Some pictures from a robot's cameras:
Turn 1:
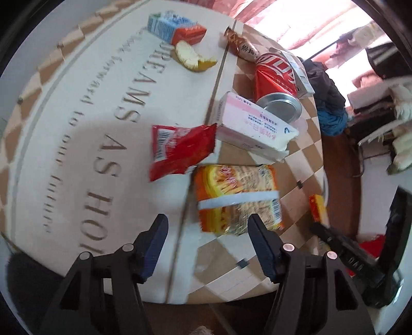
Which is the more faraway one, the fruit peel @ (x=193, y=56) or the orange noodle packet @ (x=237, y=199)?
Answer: fruit peel
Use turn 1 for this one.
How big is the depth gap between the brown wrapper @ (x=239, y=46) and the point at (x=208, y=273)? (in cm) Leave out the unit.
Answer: 4.6
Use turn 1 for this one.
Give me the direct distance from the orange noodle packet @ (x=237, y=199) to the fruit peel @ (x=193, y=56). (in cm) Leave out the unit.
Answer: 18.8
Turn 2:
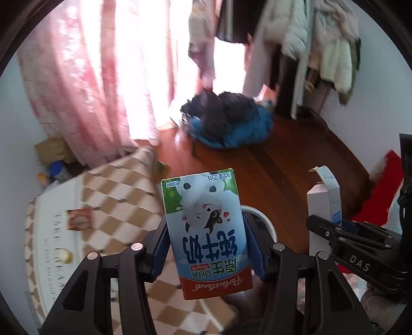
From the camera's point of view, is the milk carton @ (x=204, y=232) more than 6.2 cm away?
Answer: yes
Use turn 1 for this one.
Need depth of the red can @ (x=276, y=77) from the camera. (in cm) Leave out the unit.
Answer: 17.1
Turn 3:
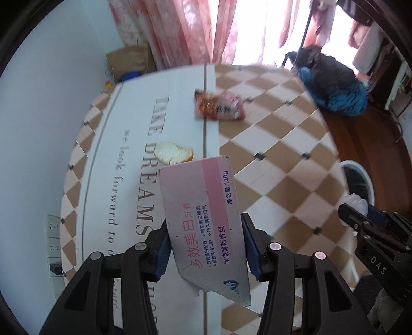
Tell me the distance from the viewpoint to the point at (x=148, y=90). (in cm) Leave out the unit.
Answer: 32.4
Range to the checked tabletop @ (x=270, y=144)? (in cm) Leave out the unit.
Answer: 24.6
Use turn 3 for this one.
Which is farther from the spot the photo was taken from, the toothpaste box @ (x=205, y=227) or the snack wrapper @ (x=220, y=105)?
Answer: snack wrapper
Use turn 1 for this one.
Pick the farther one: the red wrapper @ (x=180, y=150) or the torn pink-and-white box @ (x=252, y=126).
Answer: torn pink-and-white box
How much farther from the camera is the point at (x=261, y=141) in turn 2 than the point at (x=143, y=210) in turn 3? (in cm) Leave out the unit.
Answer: 95.6
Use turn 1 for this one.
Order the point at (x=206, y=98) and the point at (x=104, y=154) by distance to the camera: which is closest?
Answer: point at (x=104, y=154)
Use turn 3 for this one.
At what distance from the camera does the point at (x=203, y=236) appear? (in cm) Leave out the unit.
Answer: 9.2
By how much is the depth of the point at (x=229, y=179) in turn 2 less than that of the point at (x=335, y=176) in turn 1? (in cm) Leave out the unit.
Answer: 93.6
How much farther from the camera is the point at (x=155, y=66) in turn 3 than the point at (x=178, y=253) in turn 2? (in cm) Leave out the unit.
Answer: 74.6
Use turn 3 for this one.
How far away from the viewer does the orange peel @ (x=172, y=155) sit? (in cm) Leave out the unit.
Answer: 25.1
